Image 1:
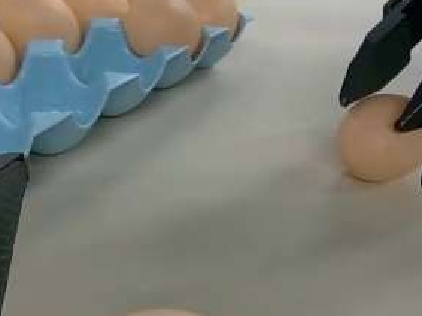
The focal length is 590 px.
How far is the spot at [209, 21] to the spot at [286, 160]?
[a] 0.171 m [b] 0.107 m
b
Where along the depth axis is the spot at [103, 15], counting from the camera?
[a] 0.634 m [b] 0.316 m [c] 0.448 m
b
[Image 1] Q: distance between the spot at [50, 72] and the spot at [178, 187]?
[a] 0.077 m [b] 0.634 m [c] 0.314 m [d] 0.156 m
a
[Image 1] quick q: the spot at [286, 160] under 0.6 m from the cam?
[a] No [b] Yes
b
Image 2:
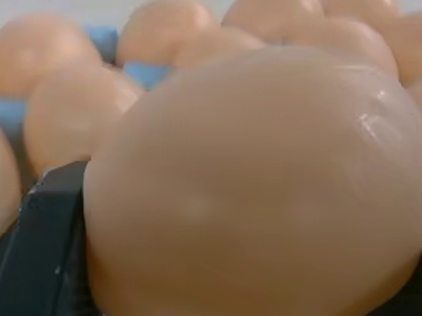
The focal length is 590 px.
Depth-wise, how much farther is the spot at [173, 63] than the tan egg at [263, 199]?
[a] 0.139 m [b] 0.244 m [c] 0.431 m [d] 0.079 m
a
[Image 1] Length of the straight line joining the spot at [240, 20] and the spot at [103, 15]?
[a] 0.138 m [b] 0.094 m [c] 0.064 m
b
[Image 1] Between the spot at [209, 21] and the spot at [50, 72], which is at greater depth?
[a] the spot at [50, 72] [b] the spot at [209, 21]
b
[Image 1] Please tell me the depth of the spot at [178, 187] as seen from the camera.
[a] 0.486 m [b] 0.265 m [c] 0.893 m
b
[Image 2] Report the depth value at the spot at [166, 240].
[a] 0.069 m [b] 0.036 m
a
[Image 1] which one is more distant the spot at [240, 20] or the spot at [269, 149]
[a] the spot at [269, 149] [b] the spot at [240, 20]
b
